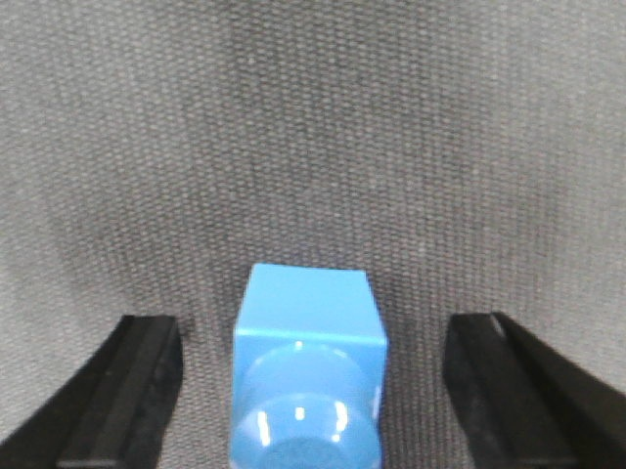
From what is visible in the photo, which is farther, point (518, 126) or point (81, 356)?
point (81, 356)

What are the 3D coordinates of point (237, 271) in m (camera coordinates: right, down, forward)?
(-0.021, 0.014, 0.133)

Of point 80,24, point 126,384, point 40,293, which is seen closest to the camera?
point 126,384

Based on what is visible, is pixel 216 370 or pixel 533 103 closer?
pixel 533 103

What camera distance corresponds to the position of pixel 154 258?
0.134 meters

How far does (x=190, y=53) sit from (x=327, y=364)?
0.079 meters

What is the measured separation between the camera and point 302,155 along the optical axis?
125mm

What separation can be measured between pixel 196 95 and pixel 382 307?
75 mm

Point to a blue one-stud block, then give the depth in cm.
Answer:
(306, 371), 8.9 cm

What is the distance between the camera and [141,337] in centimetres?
10.1

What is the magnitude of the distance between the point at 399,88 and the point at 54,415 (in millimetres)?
98

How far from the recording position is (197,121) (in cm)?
12.3

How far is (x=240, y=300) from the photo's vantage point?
135 mm

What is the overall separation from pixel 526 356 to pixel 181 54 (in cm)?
10.1

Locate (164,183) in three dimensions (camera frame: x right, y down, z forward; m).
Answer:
(-0.039, -0.009, 0.128)

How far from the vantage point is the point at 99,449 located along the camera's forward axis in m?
0.070

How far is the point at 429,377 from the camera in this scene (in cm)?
13.9

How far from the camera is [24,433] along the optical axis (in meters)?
0.073
